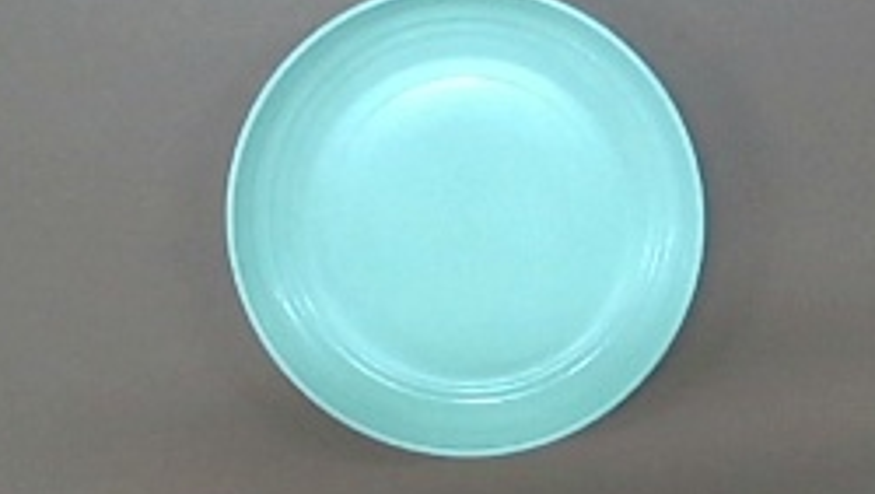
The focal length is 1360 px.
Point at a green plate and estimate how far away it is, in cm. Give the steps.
Pixel: (463, 201)
Edges: (229, 218), (701, 218)
Size in pixels = 701 - 229 = 472 px
Actual size ~ 19.5 cm
Depth = focal length * actual size / size in pixels = 1360 * 19.5 / 472 = 56.2 cm
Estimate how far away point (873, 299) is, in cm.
58.3
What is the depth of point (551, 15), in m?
0.546
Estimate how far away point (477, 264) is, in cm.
58.2
